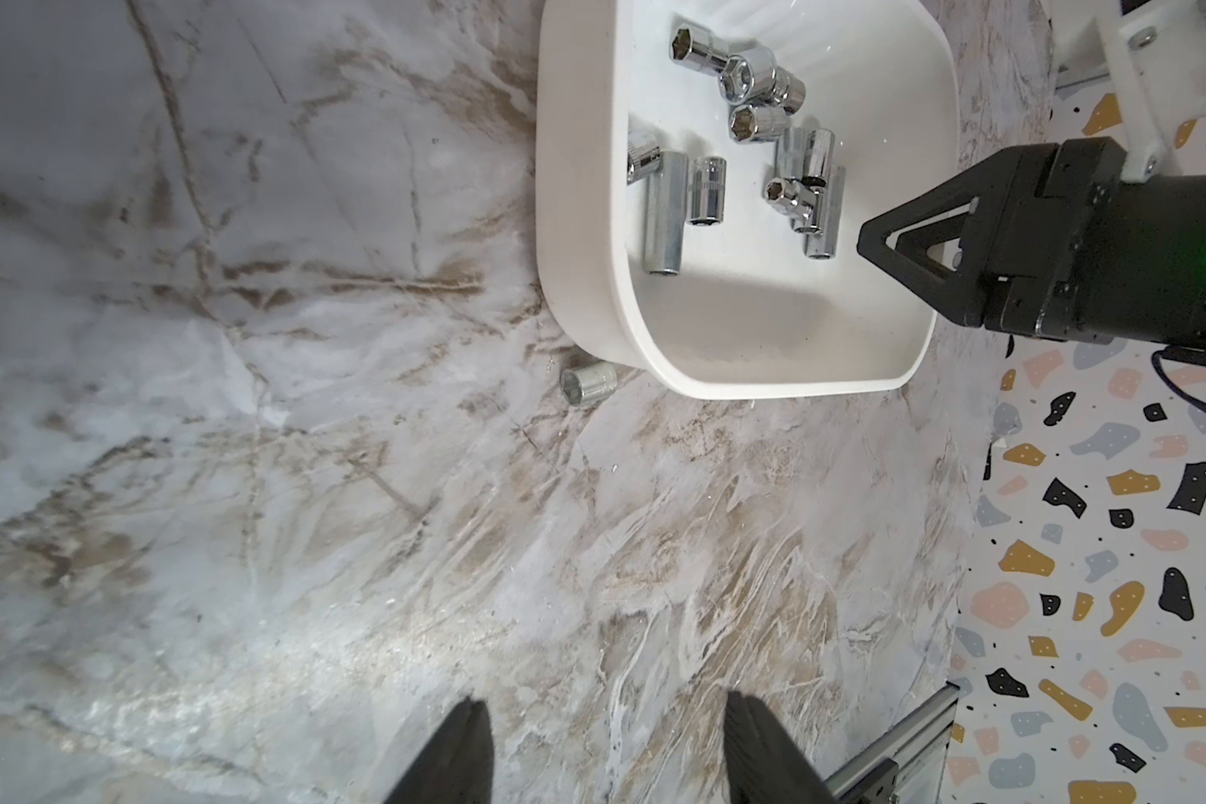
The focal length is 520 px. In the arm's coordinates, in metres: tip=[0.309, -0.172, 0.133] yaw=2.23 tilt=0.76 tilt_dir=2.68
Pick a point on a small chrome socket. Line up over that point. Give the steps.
Small chrome socket: pixel (710, 168)
Where the gripper would land: (391, 539)
Offset right in the picture ≈ 0.144 m
Offset up in the picture ≈ 0.138 m
Picture right, in the arm's axes = (cos(yaw), sin(yaw)) = (cos(2.23), sin(2.23)) = (-0.612, 0.790)
Picture up, in the arm's axes = (-sin(yaw), cos(yaw)) = (-0.790, -0.612)
Move = offset right × picture right + offset up × picture up = 0.144 × (-0.612, 0.790) + 0.138 × (-0.790, -0.612) = (-0.197, 0.029) m
New position = tip + move = (0.309, -0.172) + (-0.197, 0.029) = (0.112, -0.143) m
Distance to move = √((-0.197)² + 0.029²) = 0.199 m
Lined up already (within 0.02 m)? 0.199 ≥ 0.02, so no
